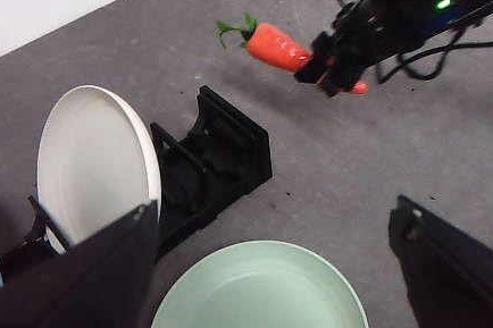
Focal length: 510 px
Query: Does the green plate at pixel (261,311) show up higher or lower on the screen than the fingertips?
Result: lower
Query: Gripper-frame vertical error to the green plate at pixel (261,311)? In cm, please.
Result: 28.7 down
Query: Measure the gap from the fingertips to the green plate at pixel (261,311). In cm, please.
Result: 40.6
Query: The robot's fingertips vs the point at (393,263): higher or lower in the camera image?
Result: higher
